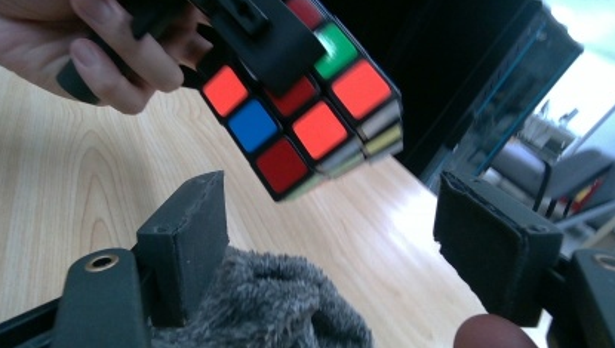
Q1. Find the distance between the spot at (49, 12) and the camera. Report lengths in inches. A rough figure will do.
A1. 6 in

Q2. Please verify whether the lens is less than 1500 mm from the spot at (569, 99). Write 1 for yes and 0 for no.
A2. 0

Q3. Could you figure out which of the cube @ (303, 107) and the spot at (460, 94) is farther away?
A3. The spot at (460, 94)

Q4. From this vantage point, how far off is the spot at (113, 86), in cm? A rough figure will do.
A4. 16 cm

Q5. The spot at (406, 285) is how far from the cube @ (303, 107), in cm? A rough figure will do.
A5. 25 cm

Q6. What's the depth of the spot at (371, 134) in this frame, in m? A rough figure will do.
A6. 0.12 m

